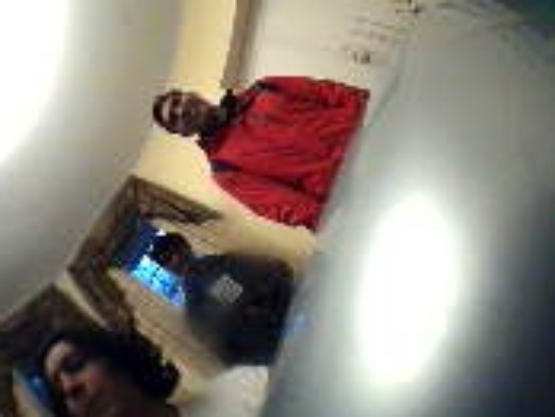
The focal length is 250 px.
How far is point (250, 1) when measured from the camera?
222.8 cm

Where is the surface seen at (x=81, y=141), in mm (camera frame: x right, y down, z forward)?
(-2220, -707, 2263)

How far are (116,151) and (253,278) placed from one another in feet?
8.549

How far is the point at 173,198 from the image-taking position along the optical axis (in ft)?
8.902

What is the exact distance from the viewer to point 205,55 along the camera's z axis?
8.295 feet

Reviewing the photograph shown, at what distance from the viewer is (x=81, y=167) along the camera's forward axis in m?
2.369

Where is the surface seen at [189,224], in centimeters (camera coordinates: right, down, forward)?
(-94.5, 18.1, 259.9)

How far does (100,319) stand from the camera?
2.186 metres

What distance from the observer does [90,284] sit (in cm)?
233.3

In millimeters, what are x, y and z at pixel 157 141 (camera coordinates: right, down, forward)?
(-1511, -823, 2859)

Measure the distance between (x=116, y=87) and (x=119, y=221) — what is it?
156.8cm

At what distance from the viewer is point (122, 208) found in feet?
8.862

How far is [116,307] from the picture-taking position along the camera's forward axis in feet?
7.353

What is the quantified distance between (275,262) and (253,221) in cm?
132.9

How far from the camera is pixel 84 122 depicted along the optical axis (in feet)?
7.225

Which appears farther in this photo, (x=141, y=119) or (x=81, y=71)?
(x=141, y=119)

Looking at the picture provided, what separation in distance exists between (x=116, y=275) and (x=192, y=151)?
5.454ft

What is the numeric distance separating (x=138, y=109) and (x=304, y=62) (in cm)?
208.5

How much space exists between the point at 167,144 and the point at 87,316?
2228 mm
